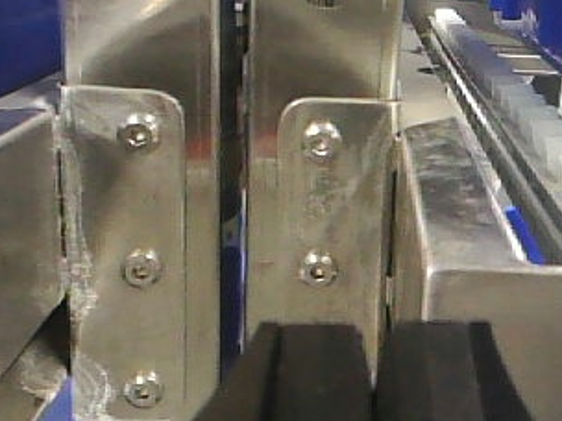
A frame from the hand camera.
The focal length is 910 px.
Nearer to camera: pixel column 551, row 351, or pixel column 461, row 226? Pixel column 551, row 351
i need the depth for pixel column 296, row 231 Around 30.5 centimeters
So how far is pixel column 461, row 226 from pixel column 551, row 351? Around 5.6 centimeters
